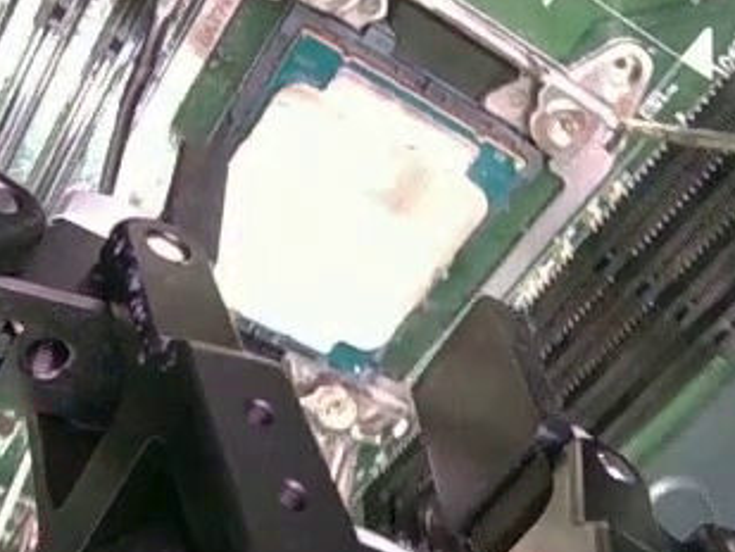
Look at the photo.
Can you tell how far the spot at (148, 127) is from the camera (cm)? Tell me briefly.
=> About 16.2 centimeters from the camera.
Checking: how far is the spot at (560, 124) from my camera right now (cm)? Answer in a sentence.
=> It's about 16.5 centimeters away.
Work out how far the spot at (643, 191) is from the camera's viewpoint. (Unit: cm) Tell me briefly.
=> 17.6 centimeters from the camera.
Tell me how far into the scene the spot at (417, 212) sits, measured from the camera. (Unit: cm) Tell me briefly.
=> Around 16.6 centimeters.
